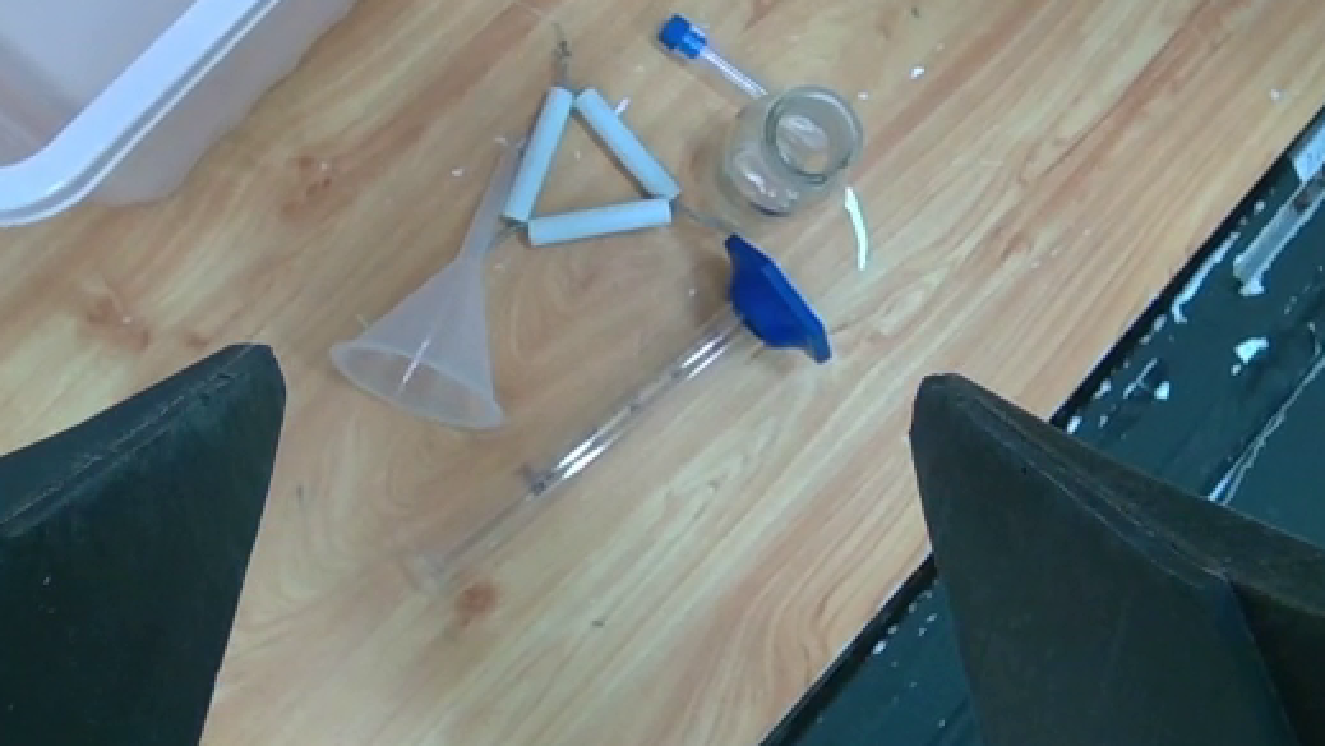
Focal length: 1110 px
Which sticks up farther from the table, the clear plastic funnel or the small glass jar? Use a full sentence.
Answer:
The one that's taller is the small glass jar.
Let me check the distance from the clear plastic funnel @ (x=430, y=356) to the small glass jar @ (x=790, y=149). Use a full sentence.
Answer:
The segment joining the clear plastic funnel @ (x=430, y=356) and the small glass jar @ (x=790, y=149) has a length of 14.0 cm.
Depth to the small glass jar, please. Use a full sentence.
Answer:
In this image, the depth of the small glass jar is roughly 37.6 cm.
